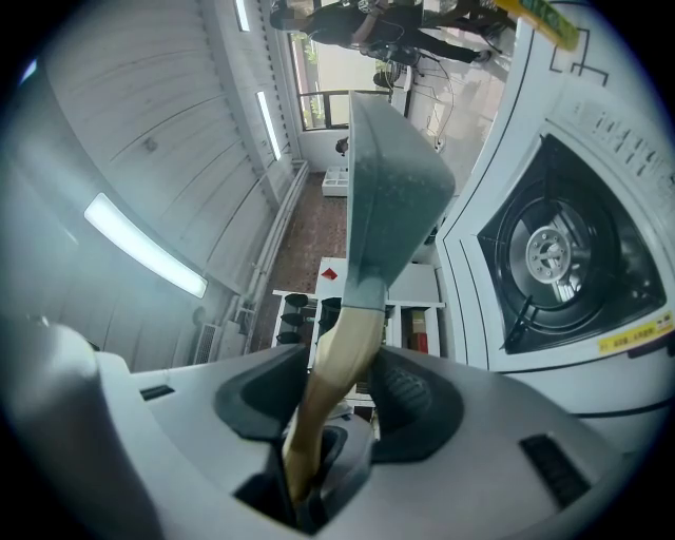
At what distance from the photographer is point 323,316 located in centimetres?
174.4

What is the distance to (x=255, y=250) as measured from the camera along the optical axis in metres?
2.749

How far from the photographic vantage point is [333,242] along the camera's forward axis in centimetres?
291.9

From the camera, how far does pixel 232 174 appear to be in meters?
1.883

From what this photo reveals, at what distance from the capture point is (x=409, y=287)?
1800 mm

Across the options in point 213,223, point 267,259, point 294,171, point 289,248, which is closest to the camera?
point 213,223

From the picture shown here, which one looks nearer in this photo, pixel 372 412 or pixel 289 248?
pixel 372 412

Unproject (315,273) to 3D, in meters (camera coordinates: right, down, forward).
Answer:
(-0.360, 0.096, 2.628)

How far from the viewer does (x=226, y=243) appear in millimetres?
1997

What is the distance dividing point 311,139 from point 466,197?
4372 millimetres

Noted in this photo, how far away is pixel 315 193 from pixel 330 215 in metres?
0.866

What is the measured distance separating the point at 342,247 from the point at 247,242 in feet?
5.456

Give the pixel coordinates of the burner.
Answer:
[554,253]

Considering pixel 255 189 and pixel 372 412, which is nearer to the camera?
pixel 372 412

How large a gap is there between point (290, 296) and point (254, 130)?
2.910 meters

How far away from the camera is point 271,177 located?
2.902 metres

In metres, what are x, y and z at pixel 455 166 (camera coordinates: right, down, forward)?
(1.311, -1.138, 1.358)

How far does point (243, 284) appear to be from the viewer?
2.434 metres
